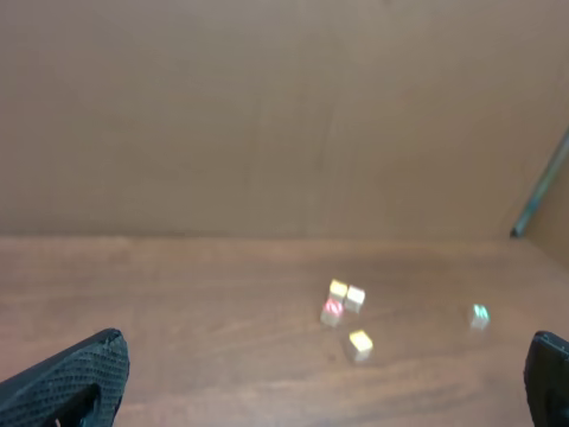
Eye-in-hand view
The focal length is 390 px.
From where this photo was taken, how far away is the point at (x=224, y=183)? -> 80.7 cm
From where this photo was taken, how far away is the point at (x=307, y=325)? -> 66.9 cm
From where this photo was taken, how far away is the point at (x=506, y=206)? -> 103.3 cm
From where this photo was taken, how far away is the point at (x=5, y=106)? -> 66.1 cm
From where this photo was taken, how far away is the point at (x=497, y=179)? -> 97.2 cm
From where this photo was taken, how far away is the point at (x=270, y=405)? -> 53.0 cm
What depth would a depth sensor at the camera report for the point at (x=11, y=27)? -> 60.7 cm
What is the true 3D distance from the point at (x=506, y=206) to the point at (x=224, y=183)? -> 78.6 cm
